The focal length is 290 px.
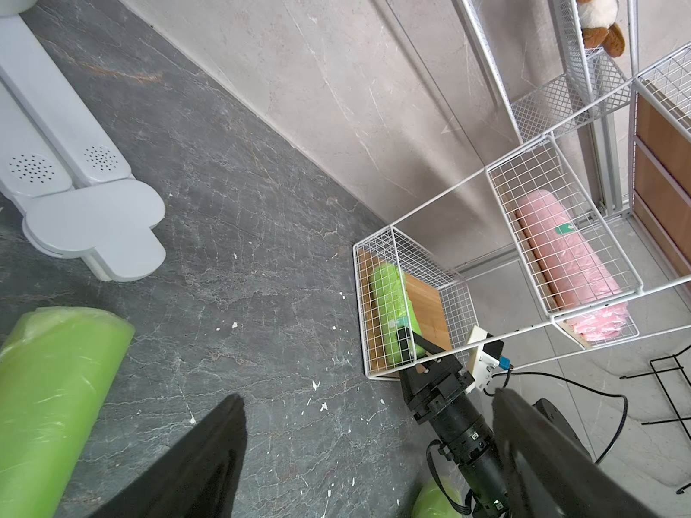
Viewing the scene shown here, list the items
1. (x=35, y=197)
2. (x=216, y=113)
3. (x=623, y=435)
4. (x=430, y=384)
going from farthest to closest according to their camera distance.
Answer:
1. (x=623, y=435)
2. (x=216, y=113)
3. (x=430, y=384)
4. (x=35, y=197)

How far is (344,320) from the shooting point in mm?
415

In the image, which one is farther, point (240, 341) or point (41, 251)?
point (240, 341)

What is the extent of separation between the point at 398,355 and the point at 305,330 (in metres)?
0.128

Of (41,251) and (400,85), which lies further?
(400,85)

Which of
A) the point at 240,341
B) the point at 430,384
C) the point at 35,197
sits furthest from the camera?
the point at 430,384

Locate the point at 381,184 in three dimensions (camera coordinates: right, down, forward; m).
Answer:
(0.076, -0.144, 0.584)

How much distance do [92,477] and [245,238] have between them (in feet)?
0.688

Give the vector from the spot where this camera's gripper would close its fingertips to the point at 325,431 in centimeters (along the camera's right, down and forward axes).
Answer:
(-2.8, 12.7, 22.6)

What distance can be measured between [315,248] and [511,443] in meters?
0.361

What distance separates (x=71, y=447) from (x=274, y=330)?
171 mm

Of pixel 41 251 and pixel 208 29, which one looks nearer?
pixel 41 251

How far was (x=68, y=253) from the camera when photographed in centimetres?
20.5

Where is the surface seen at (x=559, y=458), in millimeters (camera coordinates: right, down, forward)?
(52, 45, 67)

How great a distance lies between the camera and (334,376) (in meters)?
0.362

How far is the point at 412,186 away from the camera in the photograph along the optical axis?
23.33 inches

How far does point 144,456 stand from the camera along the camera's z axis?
0.698 feet

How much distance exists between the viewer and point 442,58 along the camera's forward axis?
402 millimetres

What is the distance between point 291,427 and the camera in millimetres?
296

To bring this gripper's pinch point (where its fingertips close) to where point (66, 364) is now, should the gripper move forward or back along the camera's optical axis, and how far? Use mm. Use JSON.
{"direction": "forward", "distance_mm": 74}

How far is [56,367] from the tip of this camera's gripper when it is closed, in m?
0.175

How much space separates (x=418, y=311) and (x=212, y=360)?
40.1cm

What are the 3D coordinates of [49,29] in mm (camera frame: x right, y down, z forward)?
(-256, -188, 270)

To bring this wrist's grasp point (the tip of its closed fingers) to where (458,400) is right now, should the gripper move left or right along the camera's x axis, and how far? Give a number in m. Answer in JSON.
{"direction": "right", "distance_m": 0.128}

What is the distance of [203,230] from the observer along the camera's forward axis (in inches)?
12.03

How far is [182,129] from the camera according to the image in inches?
13.10

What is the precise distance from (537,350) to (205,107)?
0.805 meters
